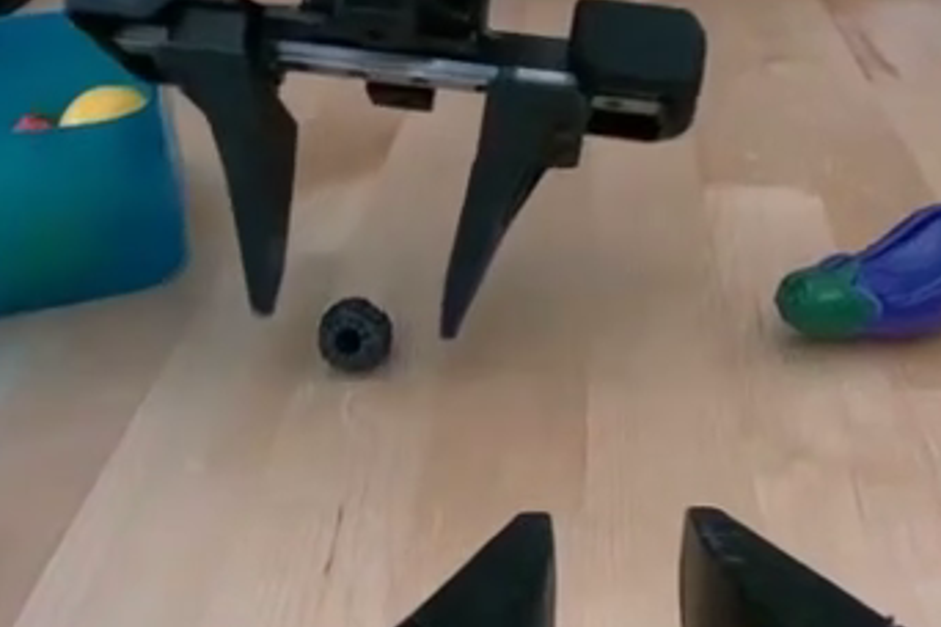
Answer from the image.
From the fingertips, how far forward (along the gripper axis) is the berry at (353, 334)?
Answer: The berry at (353, 334) is 6.8 in ahead.
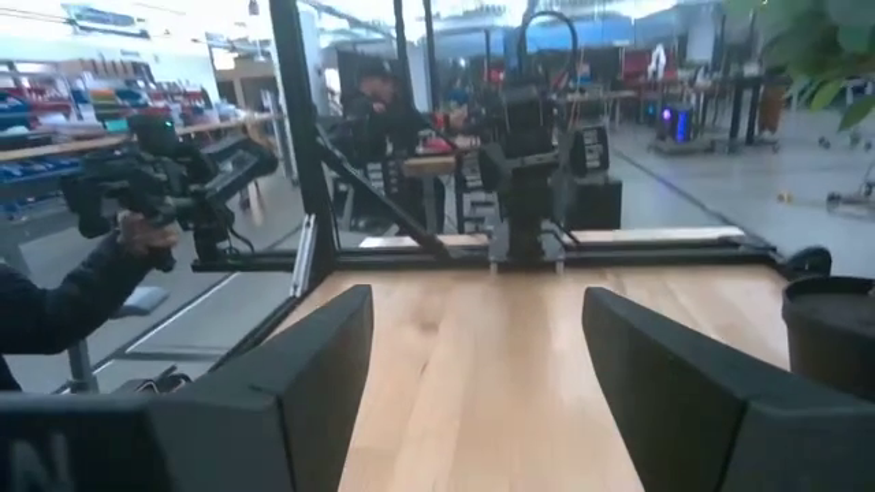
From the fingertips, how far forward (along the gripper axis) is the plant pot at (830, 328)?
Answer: The plant pot at (830, 328) is 7.9 in ahead.
